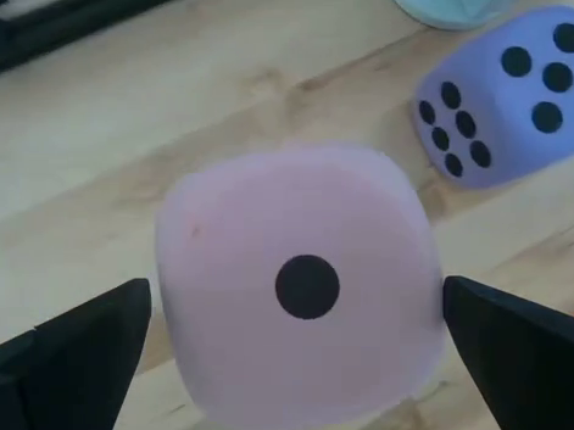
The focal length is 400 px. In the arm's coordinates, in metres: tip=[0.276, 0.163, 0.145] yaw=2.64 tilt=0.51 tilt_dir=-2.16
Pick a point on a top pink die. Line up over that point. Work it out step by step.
Top pink die: pixel (299, 281)
Going straight down, the gripper lands at: (302, 287)
Error right in the image ≈ -0.002 m
Error up in the image ≈ 0.001 m
Image right, in the arm's axes = (cos(yaw), sin(yaw)) = (cos(2.64), sin(2.64)) = (-0.877, 0.481)
Image up, in the arm's axes = (-sin(yaw), cos(yaw)) = (-0.481, -0.877)
Move = error right · image right + error up · image up = -0.002 · (-0.877, 0.481) + 0.001 · (-0.481, -0.877) = (0.001, -0.002) m
Target = tip + move = (0.276, 0.163) + (0.001, -0.002) = (0.277, 0.161) m
Length of the move = √(0.001² + (-0.002)²) = 0.002 m
Already lined up (within 0.02 m)? 0.002 < 0.02, so yes
